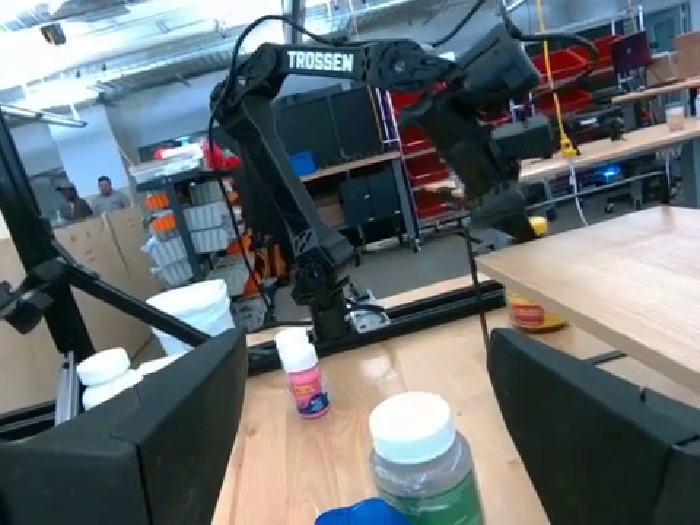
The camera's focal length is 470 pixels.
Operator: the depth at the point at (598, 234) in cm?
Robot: 44.2 cm
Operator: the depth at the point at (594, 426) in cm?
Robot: 7.3 cm
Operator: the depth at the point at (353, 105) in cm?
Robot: 422.0 cm
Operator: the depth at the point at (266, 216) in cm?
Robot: 418.1 cm
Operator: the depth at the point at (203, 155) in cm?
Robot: 272.9 cm
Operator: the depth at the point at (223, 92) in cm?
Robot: 63.3 cm
